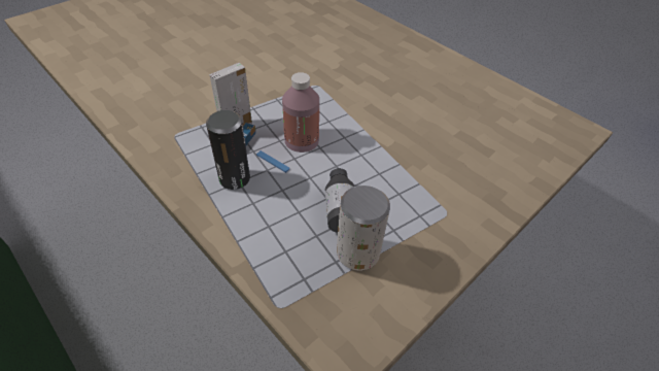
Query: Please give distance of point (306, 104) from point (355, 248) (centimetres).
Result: 26.9
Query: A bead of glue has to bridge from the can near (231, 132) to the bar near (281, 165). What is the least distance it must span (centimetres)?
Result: 4.0
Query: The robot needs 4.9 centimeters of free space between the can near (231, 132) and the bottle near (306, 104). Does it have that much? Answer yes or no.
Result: yes
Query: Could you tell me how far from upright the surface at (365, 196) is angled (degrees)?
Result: 90
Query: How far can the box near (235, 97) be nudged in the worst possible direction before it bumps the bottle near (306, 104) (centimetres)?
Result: 7.3
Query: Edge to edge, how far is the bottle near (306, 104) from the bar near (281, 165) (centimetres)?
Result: 3.9
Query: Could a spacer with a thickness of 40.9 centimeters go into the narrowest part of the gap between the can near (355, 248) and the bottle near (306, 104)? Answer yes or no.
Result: no
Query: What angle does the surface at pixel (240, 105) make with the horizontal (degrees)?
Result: 90
